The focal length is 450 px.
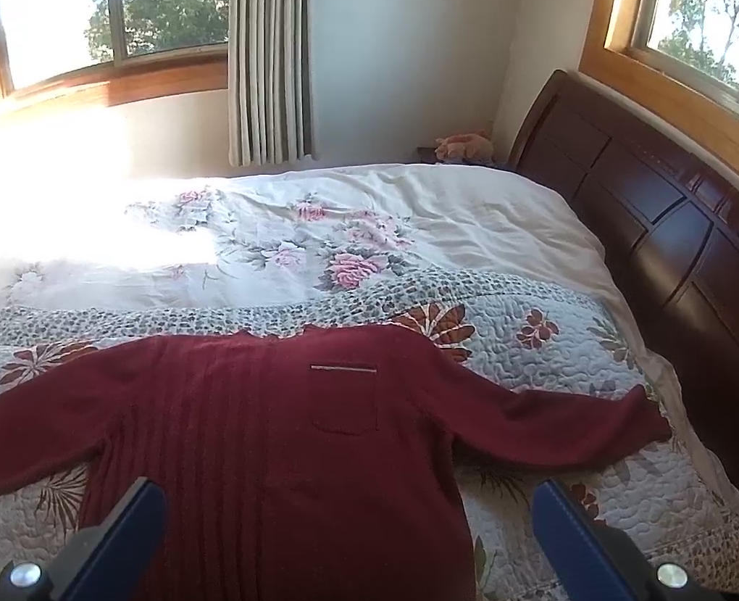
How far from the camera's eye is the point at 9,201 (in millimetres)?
1774

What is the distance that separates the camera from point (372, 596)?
1.242 feet

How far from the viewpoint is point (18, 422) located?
451mm

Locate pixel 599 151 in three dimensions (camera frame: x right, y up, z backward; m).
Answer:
(0.759, 0.517, -1.280)

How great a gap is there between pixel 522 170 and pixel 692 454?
127.6 cm

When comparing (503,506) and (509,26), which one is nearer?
(503,506)

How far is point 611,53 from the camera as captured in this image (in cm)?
123.3

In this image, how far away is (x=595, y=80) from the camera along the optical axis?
1.355 m

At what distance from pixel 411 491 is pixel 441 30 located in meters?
2.040

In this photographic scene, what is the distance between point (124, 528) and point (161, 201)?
4.850 ft

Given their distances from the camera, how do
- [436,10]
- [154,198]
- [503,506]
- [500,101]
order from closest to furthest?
1. [503,506]
2. [154,198]
3. [436,10]
4. [500,101]

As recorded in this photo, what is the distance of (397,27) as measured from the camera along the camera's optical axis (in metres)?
1.770

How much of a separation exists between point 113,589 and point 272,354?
0.526 meters

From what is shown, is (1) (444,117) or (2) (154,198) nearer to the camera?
(2) (154,198)

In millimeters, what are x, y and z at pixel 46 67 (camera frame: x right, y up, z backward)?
(-1618, 1286, -1604)

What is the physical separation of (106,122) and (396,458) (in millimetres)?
2095

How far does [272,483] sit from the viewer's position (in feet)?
1.440

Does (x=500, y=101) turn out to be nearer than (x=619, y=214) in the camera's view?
No

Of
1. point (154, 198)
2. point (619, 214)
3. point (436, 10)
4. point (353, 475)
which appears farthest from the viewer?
point (436, 10)

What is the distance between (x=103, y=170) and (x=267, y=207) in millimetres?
1230

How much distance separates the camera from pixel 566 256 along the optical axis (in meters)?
1.124

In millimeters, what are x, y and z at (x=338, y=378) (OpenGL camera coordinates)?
(-39, -100, -564)

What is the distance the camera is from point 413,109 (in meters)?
2.065
